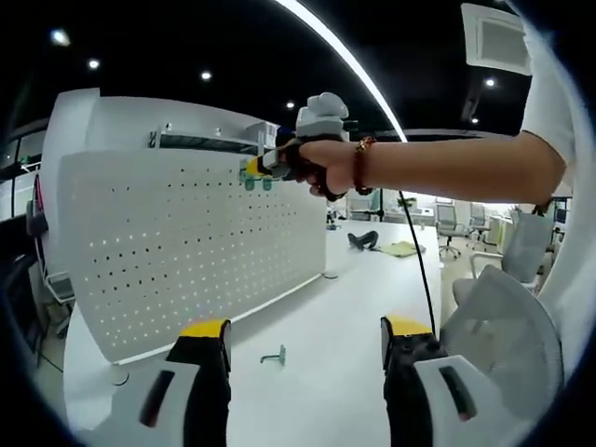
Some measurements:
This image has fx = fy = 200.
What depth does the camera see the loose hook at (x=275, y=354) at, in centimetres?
30.7 cm.
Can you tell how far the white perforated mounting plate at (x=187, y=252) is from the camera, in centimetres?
31.5 cm.
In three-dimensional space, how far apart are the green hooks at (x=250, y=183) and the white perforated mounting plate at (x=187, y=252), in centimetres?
20.0 cm.
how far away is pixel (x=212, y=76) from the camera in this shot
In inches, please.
82.8 in.
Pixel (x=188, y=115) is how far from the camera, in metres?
2.238 m.
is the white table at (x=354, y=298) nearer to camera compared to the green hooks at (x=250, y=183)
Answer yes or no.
No.
